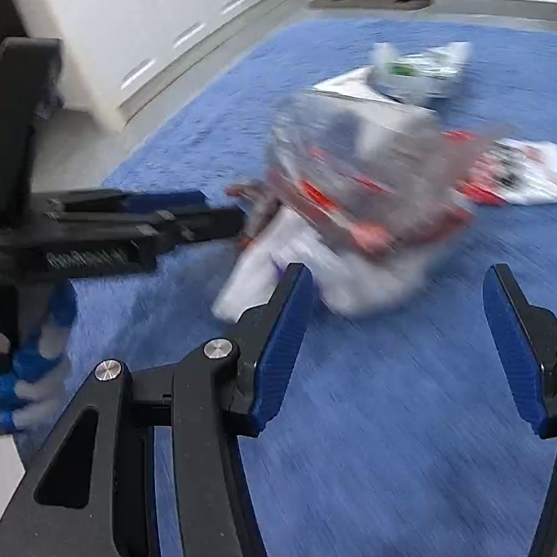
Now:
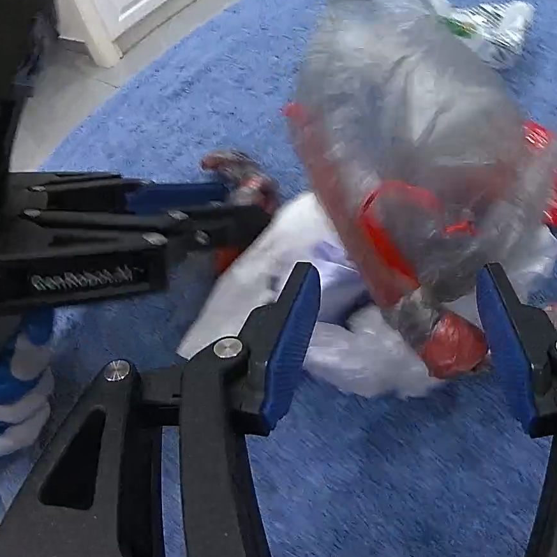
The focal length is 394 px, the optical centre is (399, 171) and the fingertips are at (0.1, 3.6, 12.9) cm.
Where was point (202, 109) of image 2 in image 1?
[218, 151]
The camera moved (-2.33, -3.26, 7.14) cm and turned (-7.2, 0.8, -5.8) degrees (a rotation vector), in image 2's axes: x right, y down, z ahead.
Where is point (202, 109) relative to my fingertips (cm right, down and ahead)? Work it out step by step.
Same point in image 1: (218, 151)
Lens distortion: too large to triangulate
Depth by eye: about 26.4 cm
Right of the camera: about -14.6 cm
Down from the camera: about -4.6 cm
From the fingertips = (right, down, depth) - fingertips = (-14.6, -4.6, 26.4) - (0.1, 3.6, 12.9) = (-14.7, -8.2, 13.5) cm
Between the fingers? no
